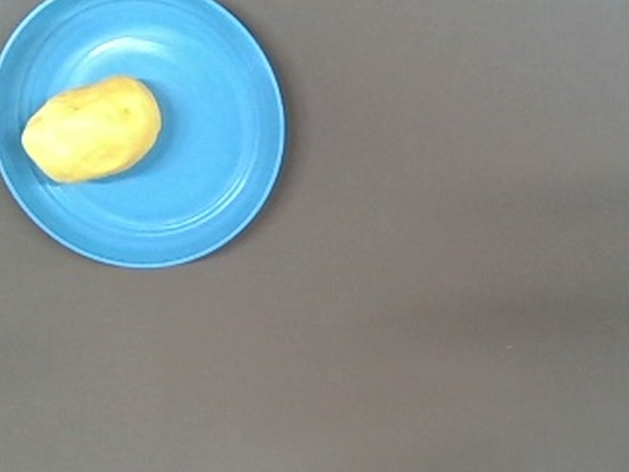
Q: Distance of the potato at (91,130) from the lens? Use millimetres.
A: 486
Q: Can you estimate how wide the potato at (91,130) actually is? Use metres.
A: 0.059
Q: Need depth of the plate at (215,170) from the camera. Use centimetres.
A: 54.2
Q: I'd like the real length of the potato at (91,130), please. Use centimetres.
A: 9.1
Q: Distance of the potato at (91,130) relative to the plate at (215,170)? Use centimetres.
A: 9.3
